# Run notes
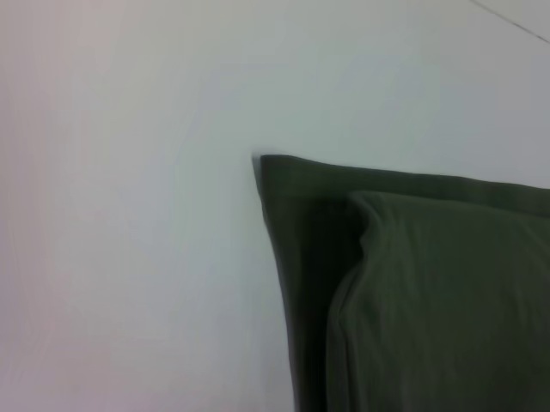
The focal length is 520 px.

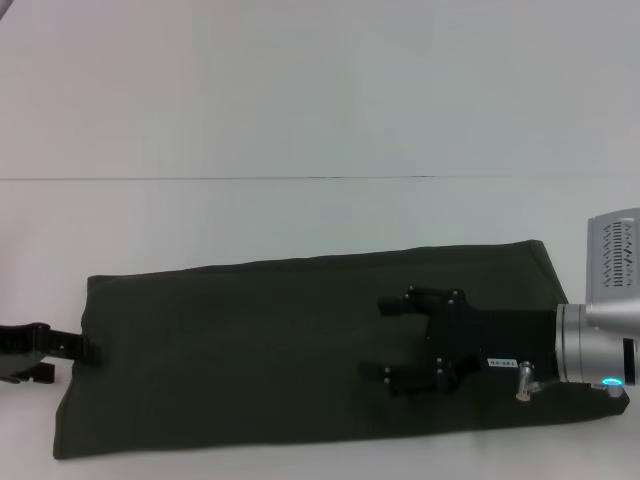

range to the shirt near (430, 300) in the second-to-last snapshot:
10.3 inches
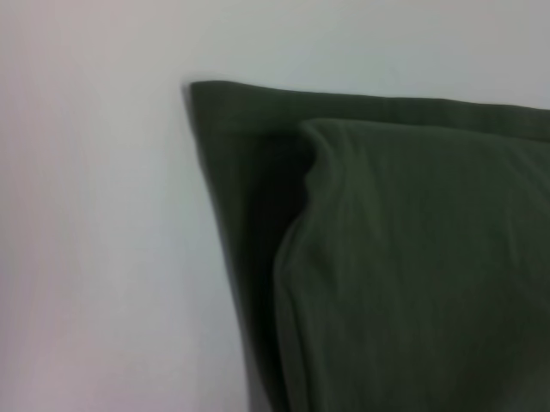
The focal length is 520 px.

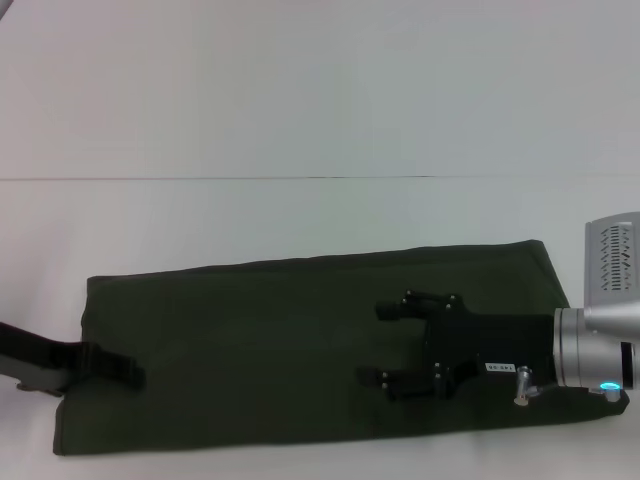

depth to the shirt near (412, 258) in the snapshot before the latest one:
9.1 inches
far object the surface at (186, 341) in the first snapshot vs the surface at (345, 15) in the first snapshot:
The surface at (345, 15) in the first snapshot
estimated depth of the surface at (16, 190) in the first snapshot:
7.3 inches
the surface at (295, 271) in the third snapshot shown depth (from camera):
7.4 inches
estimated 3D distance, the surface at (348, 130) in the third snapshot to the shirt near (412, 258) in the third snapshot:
2.5 inches
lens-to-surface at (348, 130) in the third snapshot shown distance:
8.5 inches
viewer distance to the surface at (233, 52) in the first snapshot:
10.1 inches
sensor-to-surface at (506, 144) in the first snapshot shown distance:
13.9 inches
